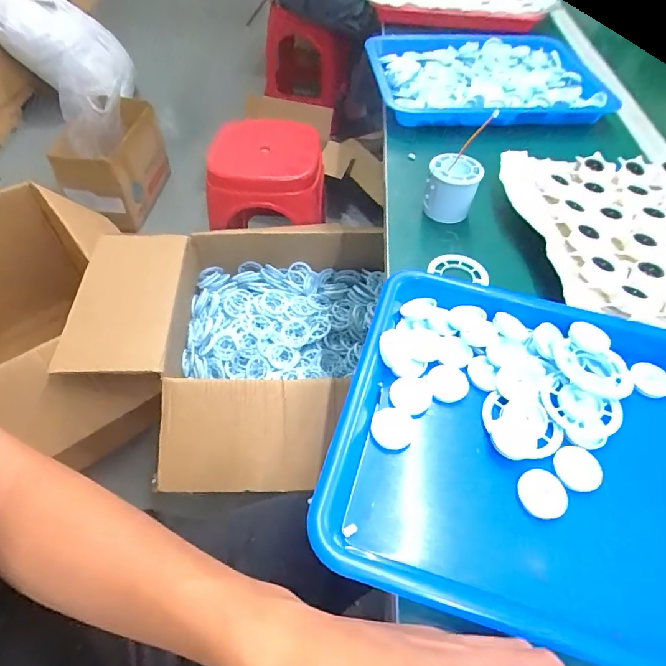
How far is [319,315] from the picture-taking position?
0.969 metres

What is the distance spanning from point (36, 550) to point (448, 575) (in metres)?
0.253

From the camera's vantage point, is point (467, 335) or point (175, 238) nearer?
point (467, 335)

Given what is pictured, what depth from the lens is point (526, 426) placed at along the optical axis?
1.064 feet

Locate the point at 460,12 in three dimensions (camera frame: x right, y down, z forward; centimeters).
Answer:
(24.2, -60.8, 83.5)

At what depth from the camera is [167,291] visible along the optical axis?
0.826 metres

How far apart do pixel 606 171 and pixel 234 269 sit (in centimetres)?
73.3

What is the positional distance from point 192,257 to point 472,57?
25.67 inches

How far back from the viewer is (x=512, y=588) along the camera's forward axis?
261 mm

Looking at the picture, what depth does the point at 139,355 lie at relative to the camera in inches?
28.88

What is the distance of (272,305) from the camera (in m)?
0.959

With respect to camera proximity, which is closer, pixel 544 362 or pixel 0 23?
pixel 544 362

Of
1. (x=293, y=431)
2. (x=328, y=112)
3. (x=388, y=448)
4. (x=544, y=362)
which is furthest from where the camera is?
(x=328, y=112)

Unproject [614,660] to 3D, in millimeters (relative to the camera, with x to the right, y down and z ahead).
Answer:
(148, 173, 233)

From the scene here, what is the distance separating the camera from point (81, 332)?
763 mm

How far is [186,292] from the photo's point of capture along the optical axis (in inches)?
38.87

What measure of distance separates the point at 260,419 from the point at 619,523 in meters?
0.532

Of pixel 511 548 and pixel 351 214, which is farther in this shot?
pixel 351 214

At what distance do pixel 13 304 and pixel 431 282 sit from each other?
128.4cm

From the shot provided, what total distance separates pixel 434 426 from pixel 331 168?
152.2 centimetres

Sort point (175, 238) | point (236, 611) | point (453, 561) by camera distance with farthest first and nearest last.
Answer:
point (175, 238)
point (453, 561)
point (236, 611)

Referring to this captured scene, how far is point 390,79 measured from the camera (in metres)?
0.672

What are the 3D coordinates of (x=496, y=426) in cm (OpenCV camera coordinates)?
(12.1, 6.9, 32.7)
